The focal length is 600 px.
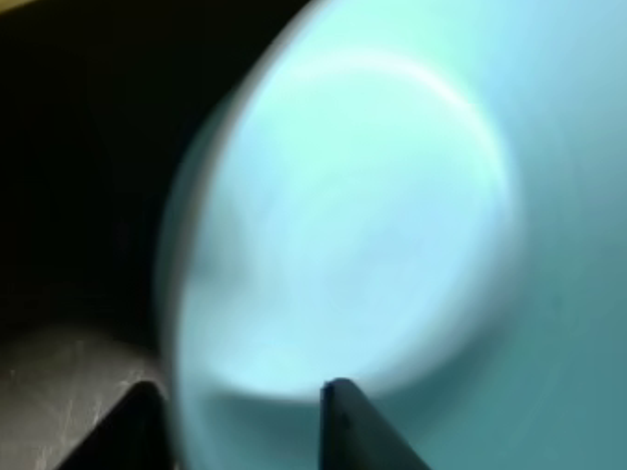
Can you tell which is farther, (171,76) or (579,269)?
(579,269)

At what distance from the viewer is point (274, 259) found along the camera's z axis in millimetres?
127

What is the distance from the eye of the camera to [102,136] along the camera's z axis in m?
0.11

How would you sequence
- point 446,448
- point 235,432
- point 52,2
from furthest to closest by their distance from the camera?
point 446,448 → point 235,432 → point 52,2

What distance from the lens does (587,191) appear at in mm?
141

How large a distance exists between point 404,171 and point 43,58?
0.260 ft

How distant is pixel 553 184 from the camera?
0.14 m

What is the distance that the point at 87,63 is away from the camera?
10.6 centimetres

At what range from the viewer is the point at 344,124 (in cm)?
12.9

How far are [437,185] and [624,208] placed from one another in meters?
0.04

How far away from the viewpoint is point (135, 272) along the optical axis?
0.383ft

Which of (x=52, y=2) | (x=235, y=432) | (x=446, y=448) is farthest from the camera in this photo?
(x=446, y=448)

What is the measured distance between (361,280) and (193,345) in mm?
41

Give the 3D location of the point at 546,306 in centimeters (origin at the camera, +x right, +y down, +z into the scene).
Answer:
(5.3, 1.6, 14.8)

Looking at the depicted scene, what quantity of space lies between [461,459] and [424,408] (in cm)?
1.3

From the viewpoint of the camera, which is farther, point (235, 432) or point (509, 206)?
point (509, 206)

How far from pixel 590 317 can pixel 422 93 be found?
62mm

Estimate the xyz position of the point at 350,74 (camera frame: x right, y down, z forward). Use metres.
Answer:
(0.007, -0.034, 0.126)

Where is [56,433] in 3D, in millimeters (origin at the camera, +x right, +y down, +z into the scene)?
(-50, 39, 114)

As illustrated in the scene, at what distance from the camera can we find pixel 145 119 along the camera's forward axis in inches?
4.45

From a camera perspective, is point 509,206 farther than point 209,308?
Yes

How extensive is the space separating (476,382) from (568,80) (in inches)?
2.79

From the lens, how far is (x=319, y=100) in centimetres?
12.4
